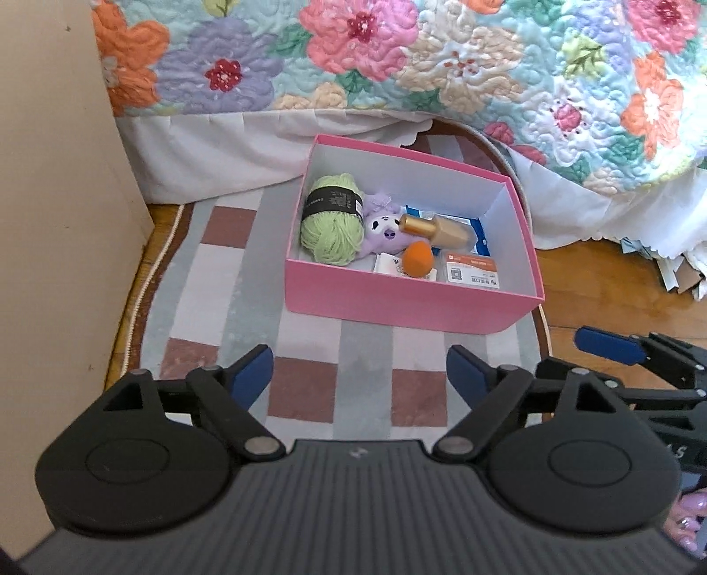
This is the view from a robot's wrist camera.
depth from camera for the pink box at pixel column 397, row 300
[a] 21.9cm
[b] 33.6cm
b
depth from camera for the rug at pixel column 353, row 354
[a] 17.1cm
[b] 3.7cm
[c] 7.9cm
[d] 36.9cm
d
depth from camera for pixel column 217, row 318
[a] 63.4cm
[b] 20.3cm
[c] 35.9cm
c
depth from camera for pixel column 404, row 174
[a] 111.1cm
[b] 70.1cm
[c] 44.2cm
c
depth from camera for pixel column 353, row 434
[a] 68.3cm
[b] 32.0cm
b
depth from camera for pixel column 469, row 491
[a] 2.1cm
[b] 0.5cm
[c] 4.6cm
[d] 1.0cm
c
